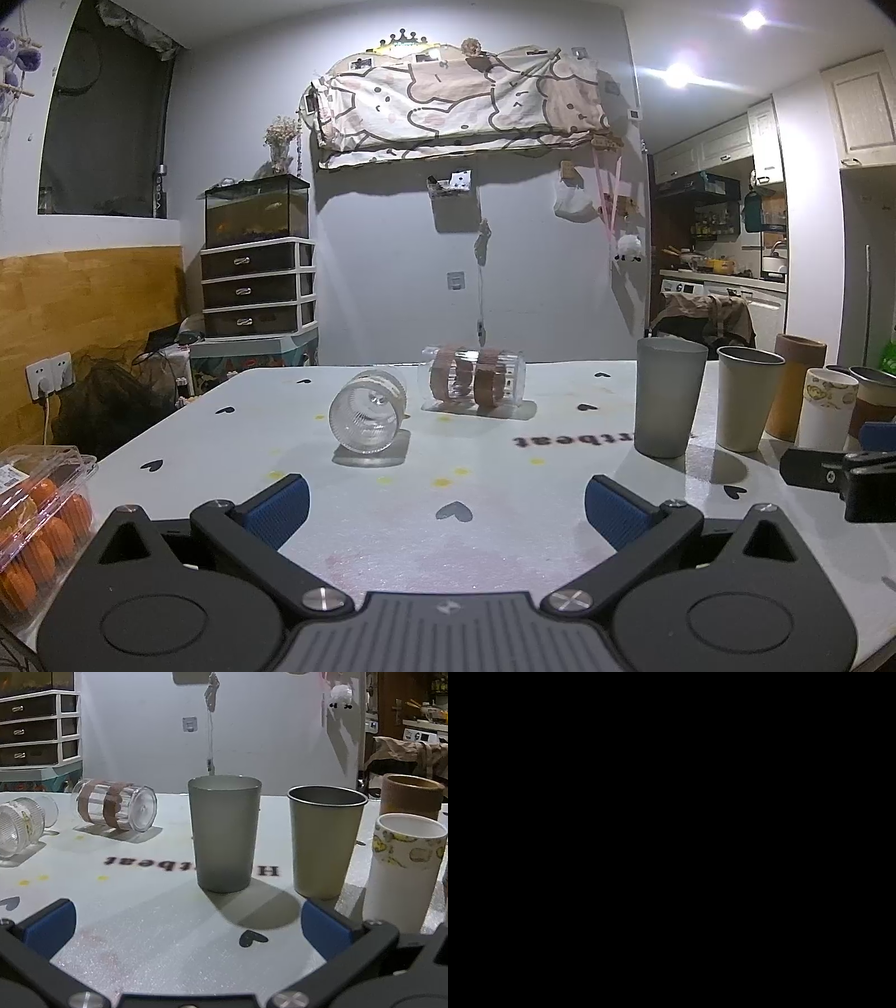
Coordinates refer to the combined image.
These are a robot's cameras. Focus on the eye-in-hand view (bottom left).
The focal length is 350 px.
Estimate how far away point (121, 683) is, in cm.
133.5
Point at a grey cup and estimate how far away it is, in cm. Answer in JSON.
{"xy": [224, 832], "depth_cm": 34.4}
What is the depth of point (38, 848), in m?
0.490
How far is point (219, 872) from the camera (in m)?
0.361
